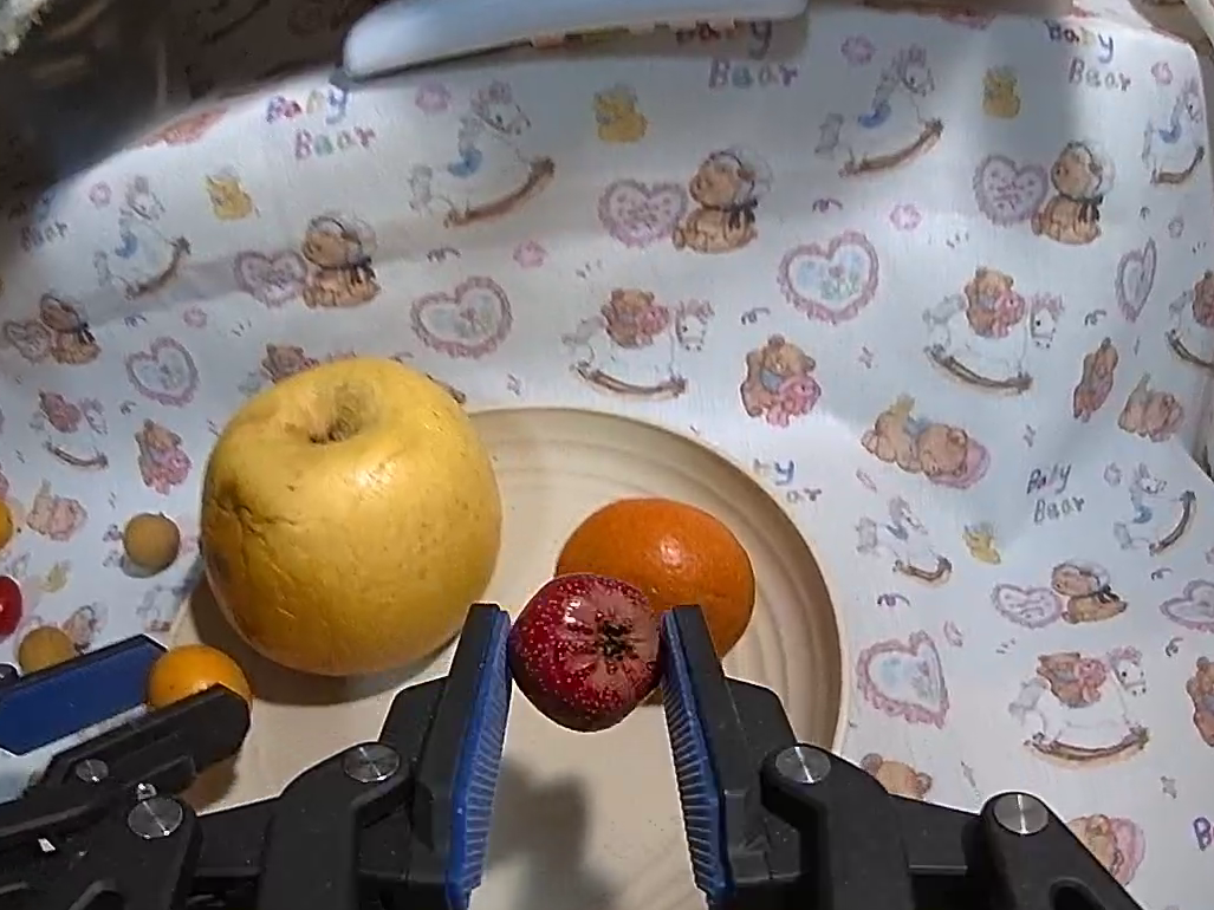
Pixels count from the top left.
Sweeping your eyes across the image from left to right, which do you reach first, the small dark red speckled fruit at pixel (582, 645) or the small orange fruit at pixel (181, 673)?
(A) the small dark red speckled fruit (B) the small orange fruit
B
To put the small orange fruit at pixel (181, 673) dead centre, is aiming the camera a bit more to the left the correct fix?
(A) yes (B) no
A
From the viewpoint of someone looking out from the camera, is the big yellow fruit at pixel (351, 496) on their right or left?
(A) left (B) right
A
Would the big yellow fruit at pixel (351, 496) need a longer hook than the small dark red speckled fruit at pixel (582, 645) to pull it in to the camera?
(A) yes (B) no
A
Which direction, right or left in the image, do you nudge the small dark red speckled fruit at pixel (582, 645) to move it farther from the big yellow fruit at pixel (351, 496)?
(A) right (B) left
A
In 'the small dark red speckled fruit at pixel (582, 645) is ___ the camera than the big yellow fruit at pixel (351, 496)', which phrase, farther from or closer to, would make the sentence wrong?
(A) closer to (B) farther from
B
